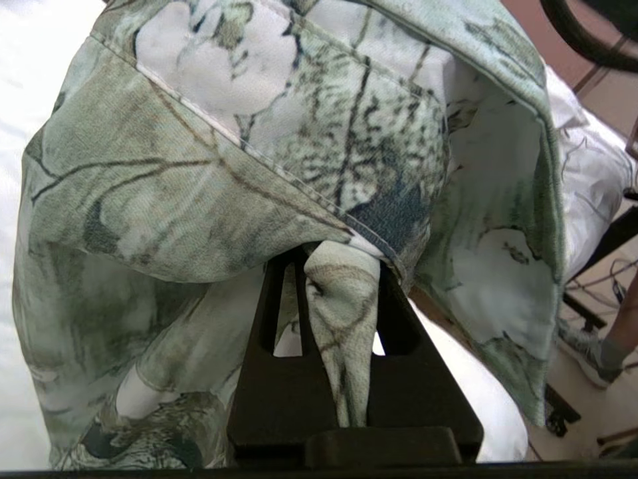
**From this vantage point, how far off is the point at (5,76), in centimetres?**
60.7 centimetres.

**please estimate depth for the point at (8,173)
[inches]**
20.3 inches.

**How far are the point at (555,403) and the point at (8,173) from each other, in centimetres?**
167.6 centimetres.

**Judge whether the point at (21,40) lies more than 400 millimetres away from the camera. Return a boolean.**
True

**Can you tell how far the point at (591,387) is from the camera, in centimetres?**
168.7 centimetres.

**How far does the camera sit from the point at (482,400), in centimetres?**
61.1 centimetres.

